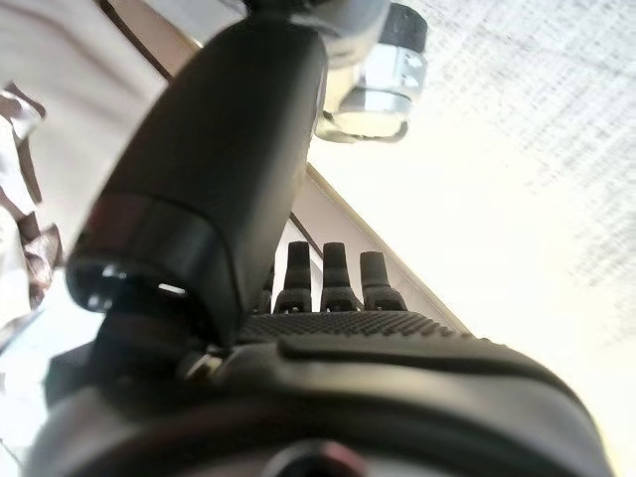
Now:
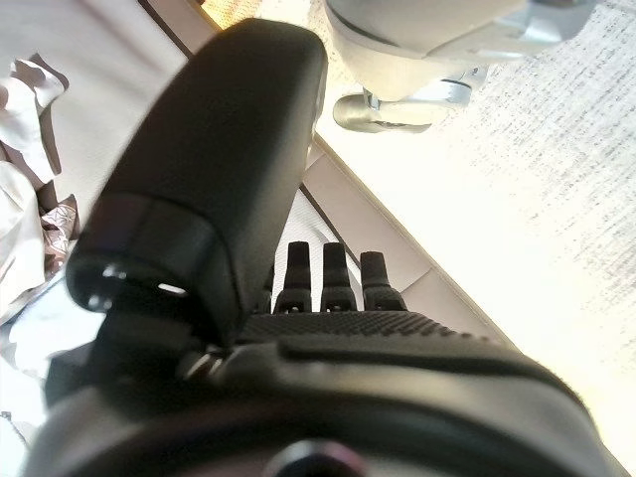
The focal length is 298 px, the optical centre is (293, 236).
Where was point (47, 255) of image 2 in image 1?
[31, 284]
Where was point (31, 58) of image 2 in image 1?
[6, 88]
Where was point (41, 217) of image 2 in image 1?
[23, 247]
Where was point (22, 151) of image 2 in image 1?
[1, 184]
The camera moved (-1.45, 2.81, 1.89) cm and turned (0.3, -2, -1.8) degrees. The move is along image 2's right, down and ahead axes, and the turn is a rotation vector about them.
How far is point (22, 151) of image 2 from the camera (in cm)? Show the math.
In image 1: (1, 184)
Lens distortion: small
With the camera's turn undone = (1, 184) rotated by (-0.3, 2, 1.8) degrees = (23, 179)
Shift in y = 179 − 151 = 28 px
Pixels from centre = 179 − 236 = -57 px
Depth = (focal length × move down − pixels from centre × move ahead) ÷ shift = (298 × 2.81 − (-57) × 1.89) ÷ 28 = (837.38 − (-107.73)) ÷ 28 = 945.11 ÷ 28 = 33.8 cm
